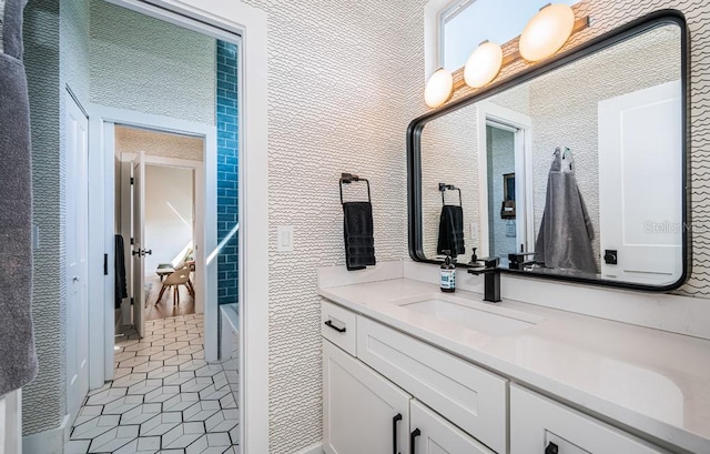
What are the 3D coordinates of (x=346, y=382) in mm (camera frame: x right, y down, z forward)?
(-35, 660, 1235)

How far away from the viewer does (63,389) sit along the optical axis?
5.37 ft

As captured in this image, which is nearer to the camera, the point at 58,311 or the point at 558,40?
the point at 558,40

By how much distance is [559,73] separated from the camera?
1.09 metres

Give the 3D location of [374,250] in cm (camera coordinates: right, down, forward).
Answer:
(11, 13, 160)

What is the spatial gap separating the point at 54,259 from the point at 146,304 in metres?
3.60

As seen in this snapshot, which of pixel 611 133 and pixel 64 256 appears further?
pixel 64 256

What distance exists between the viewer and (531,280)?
1.16 m

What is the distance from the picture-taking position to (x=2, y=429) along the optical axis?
0.73 meters

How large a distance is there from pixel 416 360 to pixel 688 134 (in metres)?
1.00

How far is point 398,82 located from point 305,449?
207cm

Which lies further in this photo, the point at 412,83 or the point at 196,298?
the point at 196,298

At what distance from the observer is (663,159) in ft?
2.81

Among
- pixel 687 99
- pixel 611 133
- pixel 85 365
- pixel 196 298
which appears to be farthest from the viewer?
pixel 196 298

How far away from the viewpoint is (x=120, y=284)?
2934 millimetres

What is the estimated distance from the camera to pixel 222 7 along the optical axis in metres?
1.24

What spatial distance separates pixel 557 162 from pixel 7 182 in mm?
1661

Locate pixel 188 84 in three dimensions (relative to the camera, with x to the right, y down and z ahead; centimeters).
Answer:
(-151, -129, 264)

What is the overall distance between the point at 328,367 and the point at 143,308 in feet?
9.26

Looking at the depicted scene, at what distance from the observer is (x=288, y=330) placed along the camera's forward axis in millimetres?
1395

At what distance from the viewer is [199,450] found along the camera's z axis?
5.30ft

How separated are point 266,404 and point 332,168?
1.17 m

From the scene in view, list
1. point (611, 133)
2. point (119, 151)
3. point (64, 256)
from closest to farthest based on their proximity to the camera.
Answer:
point (611, 133), point (64, 256), point (119, 151)
